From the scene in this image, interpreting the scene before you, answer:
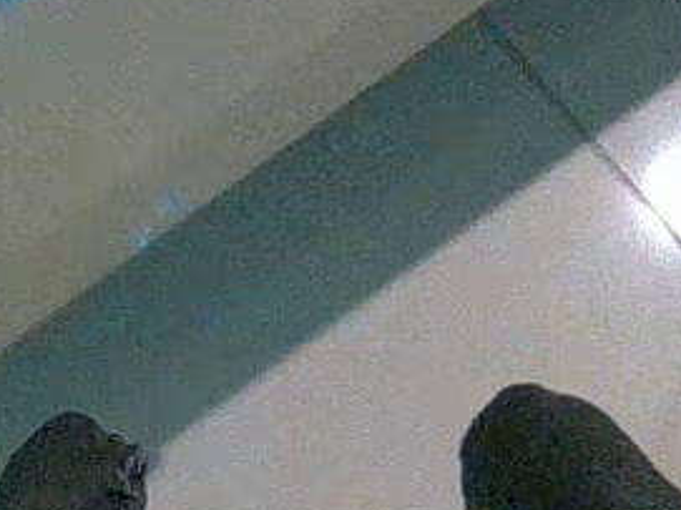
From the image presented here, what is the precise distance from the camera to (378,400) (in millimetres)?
670

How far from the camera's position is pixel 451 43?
2.454 ft

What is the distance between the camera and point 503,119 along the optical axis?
73.3cm

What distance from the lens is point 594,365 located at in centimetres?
68.2

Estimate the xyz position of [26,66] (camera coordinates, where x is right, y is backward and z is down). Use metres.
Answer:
(-0.120, -0.392, -0.072)

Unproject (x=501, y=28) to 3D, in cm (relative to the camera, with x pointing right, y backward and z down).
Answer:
(11.0, -75.3, -15.5)

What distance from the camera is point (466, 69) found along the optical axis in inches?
29.22

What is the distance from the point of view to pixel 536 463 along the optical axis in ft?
0.285

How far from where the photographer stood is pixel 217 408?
0.664m

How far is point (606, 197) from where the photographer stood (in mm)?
722

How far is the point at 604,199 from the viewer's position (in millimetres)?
722
